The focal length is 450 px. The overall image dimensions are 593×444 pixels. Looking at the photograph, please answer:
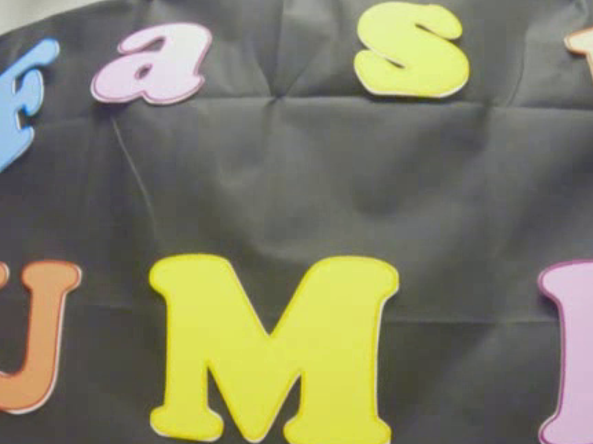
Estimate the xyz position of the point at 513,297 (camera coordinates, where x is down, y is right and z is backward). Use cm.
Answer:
(10.5, 29.3, -53.5)

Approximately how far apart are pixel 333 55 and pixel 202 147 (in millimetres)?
275

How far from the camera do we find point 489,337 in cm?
52.4

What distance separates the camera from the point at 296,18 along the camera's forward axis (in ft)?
2.377

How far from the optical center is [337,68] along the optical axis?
2.245 ft

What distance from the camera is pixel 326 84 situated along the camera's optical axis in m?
0.680

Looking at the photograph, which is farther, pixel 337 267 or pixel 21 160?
pixel 21 160

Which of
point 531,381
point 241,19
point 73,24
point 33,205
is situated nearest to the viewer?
point 531,381

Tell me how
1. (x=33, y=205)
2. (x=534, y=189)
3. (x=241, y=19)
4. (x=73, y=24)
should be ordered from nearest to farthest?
(x=534, y=189) → (x=33, y=205) → (x=241, y=19) → (x=73, y=24)

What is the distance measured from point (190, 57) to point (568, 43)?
0.670m

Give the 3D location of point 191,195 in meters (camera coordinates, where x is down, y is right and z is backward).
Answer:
(-0.048, -0.155, -0.647)

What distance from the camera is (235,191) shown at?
639mm

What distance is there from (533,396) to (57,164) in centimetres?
86.4

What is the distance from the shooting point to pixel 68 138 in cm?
71.8

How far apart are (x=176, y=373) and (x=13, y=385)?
1.043 feet

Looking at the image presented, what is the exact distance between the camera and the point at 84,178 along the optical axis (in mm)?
688

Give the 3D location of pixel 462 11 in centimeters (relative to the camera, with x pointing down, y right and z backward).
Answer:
(-45.7, 28.9, -68.5)

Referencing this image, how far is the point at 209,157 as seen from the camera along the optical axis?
0.666 m

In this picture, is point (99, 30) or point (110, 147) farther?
point (99, 30)

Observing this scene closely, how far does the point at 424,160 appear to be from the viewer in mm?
622

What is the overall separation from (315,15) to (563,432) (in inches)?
33.60

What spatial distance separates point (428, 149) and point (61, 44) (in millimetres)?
807

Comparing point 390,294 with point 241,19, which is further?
point 241,19
